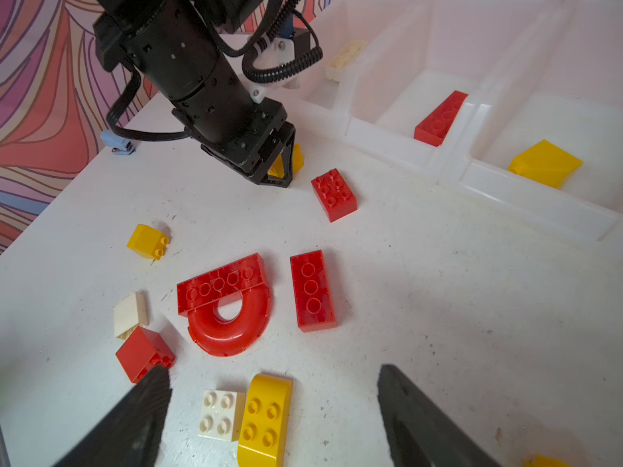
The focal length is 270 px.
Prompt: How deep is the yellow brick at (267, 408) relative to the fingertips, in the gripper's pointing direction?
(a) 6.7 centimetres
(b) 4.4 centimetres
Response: (a) 6.7 centimetres

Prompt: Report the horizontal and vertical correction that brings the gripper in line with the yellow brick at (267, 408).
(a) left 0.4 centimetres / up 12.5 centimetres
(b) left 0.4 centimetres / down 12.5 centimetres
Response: (b) left 0.4 centimetres / down 12.5 centimetres

